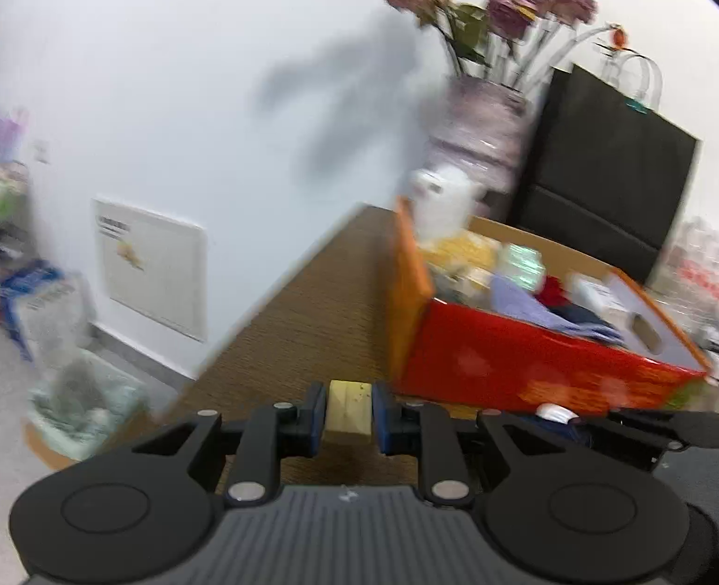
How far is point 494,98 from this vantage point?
1.220 feet

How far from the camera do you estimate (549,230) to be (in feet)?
1.452

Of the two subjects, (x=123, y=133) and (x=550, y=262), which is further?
(x=123, y=133)

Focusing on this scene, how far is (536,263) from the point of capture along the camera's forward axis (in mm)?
342

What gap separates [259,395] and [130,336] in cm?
107.3

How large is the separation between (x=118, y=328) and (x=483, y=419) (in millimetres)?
1254

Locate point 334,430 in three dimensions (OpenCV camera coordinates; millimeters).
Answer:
(-9, 50, 120)

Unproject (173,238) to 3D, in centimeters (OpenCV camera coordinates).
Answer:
(-44.4, -13.3, 74.6)

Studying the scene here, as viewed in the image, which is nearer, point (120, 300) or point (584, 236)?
point (584, 236)

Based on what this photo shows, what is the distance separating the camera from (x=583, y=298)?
1.189ft

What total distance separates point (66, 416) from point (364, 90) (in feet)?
3.031

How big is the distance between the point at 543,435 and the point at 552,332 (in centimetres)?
12.3

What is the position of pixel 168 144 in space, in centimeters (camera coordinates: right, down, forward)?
(-42.7, -33.8, 64.9)

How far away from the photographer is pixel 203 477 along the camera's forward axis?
0.226 ft

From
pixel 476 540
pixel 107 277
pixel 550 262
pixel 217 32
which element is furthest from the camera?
pixel 107 277

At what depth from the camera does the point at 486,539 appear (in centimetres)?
4.5

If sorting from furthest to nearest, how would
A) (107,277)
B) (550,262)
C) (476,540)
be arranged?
(107,277), (550,262), (476,540)

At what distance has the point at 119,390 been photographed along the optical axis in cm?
63.5

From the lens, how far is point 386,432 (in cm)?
9.5

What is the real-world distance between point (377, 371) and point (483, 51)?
41.7 centimetres

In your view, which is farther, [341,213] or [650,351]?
[341,213]

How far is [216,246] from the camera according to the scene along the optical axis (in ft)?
2.410
